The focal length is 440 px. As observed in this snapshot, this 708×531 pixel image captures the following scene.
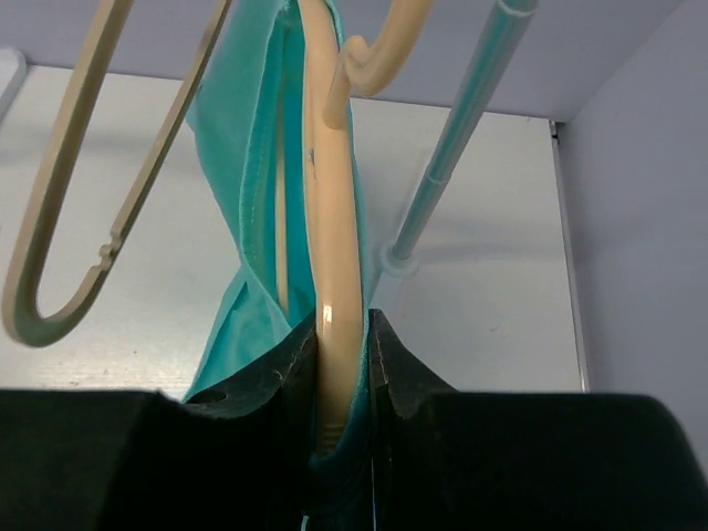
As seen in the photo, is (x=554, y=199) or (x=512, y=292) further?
(x=554, y=199)

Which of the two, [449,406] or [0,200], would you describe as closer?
[449,406]

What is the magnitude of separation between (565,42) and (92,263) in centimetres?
71.1

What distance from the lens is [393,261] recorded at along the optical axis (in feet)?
1.964

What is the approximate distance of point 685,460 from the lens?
3.1cm

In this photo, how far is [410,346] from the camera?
23.48 inches

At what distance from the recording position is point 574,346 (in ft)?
2.070

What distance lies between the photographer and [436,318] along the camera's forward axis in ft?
2.013

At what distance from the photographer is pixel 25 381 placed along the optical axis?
523 mm

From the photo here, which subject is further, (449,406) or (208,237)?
(208,237)

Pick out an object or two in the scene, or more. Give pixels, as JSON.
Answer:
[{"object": "cream hanger", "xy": [330, 210]}]

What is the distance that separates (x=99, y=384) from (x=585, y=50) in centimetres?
78.6

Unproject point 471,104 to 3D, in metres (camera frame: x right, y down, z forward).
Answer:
(0.072, -0.105, 0.287)

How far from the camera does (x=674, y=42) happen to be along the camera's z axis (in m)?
0.540

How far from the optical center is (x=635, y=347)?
58.2cm

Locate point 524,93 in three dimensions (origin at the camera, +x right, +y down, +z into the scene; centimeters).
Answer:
(25.9, -27.1, 69.3)

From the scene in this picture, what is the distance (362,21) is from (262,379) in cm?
59.5

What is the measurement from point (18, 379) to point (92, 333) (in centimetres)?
9.4
